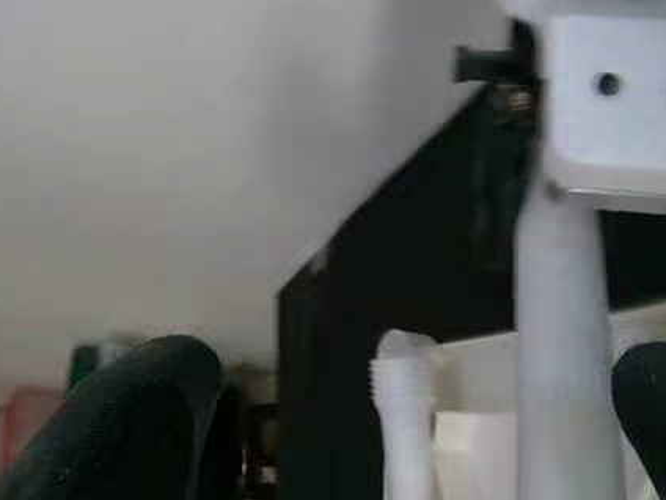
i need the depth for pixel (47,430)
It's about 2.9in away.
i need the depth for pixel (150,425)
It's about 3.0in away.
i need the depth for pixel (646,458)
It's about 3.4in away.
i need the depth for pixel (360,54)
It's about 17.4in away.
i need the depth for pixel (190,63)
It's about 17.9in away.
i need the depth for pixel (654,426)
It's about 3.3in away.
